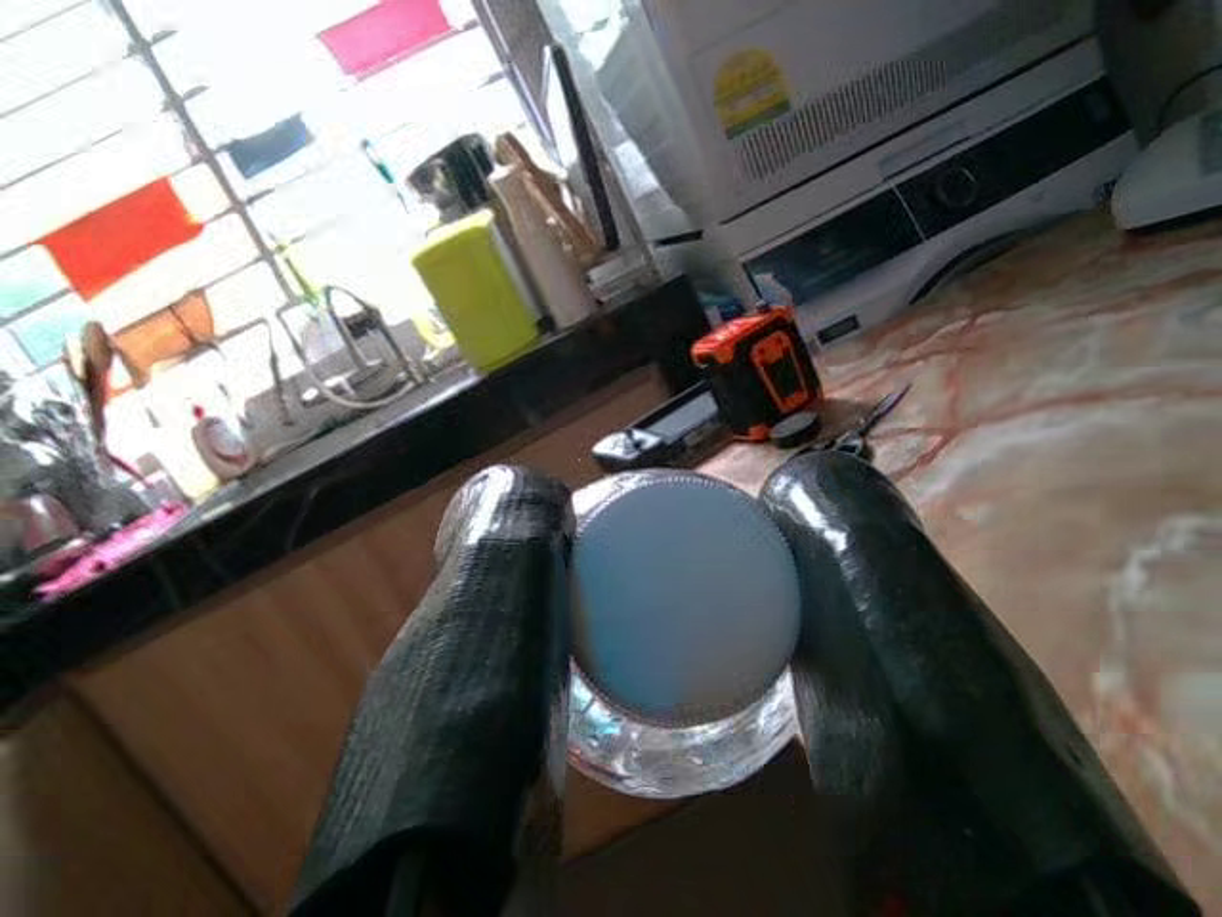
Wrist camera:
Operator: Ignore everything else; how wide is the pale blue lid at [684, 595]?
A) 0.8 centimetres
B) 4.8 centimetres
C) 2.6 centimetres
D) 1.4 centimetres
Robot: C
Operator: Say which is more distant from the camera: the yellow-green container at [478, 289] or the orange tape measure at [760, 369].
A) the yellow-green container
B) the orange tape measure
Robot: A
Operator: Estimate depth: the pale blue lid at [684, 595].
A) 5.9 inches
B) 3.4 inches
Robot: B
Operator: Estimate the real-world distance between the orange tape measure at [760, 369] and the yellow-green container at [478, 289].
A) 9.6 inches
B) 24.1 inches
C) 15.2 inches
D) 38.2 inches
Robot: B
